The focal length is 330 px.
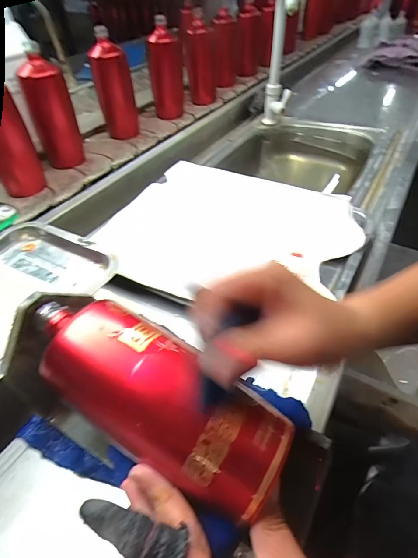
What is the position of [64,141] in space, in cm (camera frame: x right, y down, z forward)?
(-30.5, -29.0, 69.0)

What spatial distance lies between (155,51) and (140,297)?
0.71m

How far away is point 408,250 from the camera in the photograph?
3.460 feet

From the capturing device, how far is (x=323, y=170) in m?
0.82

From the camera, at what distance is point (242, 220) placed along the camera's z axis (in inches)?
25.87

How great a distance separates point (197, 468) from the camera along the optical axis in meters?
0.20

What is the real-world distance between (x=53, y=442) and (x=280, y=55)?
4.492 ft

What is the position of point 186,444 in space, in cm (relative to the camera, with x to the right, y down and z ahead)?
(-1.4, 10.4, 20.6)

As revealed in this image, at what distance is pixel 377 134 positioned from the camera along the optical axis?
774 mm

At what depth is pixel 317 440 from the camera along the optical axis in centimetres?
25.3

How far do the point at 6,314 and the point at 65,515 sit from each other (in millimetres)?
219

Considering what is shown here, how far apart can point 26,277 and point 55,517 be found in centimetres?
26.3

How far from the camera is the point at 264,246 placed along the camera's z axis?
26.03 inches

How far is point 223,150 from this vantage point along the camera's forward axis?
0.82m

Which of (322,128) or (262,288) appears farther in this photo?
(322,128)

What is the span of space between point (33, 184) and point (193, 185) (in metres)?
0.30

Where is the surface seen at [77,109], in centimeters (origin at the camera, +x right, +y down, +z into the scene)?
(-40.7, -52.5, 101.4)

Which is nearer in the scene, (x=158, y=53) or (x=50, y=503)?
(x=50, y=503)

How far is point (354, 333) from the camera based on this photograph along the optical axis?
0.21 m

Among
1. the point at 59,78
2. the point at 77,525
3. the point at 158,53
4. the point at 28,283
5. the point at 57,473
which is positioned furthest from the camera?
the point at 158,53

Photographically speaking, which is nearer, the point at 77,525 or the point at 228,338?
the point at 228,338

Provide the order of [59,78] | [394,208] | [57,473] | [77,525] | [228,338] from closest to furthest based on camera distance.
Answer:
1. [228,338]
2. [77,525]
3. [57,473]
4. [394,208]
5. [59,78]

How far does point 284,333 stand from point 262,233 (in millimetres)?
475
